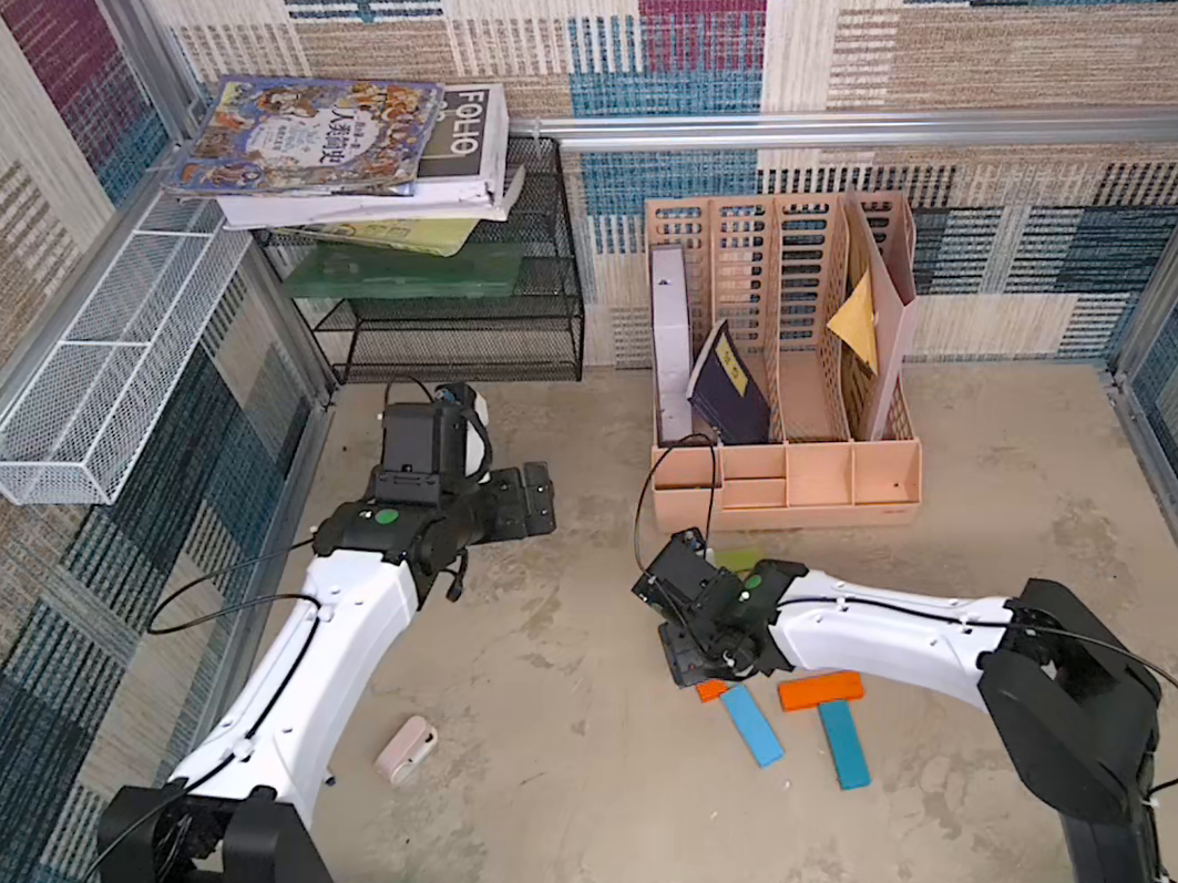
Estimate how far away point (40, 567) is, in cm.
73.3
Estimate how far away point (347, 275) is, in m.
0.987
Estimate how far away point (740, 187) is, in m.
1.042
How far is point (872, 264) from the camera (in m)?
0.936
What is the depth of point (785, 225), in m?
1.078
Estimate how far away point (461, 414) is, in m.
0.666
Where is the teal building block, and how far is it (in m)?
(849, 762), 0.876 m
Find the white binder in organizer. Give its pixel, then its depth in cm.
(669, 262), 106.5 cm
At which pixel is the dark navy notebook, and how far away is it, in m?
(724, 387), 1.066 m
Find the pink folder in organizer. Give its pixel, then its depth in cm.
(885, 225), 108.6 cm
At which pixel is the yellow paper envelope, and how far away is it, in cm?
(852, 321), 92.5 cm
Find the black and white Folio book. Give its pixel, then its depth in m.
(468, 174), 0.808 m
